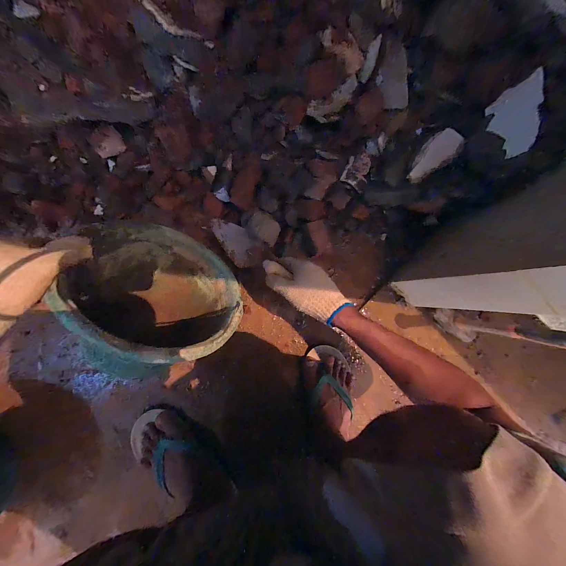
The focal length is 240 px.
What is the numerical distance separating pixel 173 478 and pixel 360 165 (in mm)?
749

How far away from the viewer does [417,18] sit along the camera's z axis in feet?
1.266

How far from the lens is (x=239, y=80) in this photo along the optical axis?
40.9 cm

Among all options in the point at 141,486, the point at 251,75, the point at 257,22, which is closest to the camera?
the point at 257,22

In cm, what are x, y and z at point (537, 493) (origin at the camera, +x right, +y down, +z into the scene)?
(13.6, 11.3, 12.8)

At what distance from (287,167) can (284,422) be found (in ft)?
1.811

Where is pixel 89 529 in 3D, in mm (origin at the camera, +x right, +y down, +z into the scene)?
(-377, 481, 464)

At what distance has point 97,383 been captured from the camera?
493 millimetres

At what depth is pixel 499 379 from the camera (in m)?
0.663

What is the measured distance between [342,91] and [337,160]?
0.118 meters

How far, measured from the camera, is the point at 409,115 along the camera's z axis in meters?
0.472

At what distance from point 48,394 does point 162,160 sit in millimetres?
535

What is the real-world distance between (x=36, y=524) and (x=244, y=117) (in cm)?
86.4

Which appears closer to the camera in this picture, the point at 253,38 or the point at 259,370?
the point at 253,38

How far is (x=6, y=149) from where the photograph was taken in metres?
0.428

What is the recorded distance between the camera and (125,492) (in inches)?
18.41

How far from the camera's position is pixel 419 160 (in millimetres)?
478

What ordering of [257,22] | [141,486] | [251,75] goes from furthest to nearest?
[141,486] → [251,75] → [257,22]

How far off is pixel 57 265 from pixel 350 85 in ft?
1.788

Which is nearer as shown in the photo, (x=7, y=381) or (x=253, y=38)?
(x=253, y=38)

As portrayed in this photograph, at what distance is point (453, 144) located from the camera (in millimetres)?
455

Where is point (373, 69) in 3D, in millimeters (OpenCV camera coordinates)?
(166, -394, 438)

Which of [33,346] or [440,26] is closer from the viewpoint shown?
[440,26]
